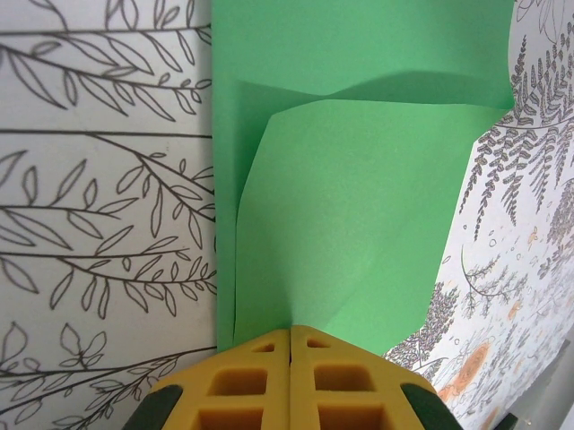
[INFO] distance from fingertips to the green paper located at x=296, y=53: 7 cm
